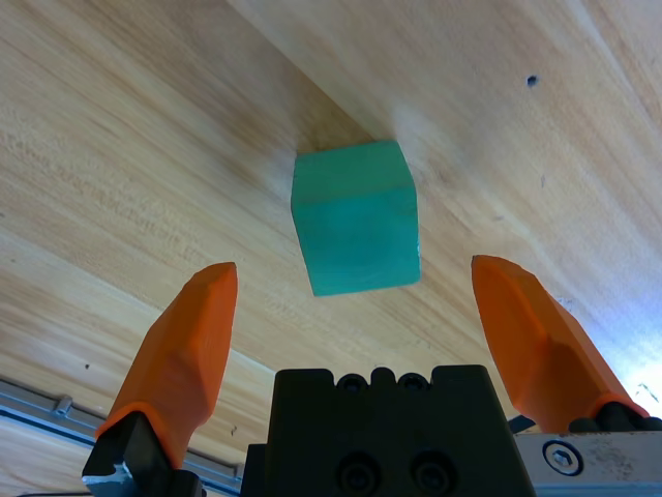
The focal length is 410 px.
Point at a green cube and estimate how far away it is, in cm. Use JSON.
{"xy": [355, 214], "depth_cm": 13.1}
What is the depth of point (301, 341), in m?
0.228
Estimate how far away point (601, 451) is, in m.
0.070
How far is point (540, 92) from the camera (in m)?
0.149
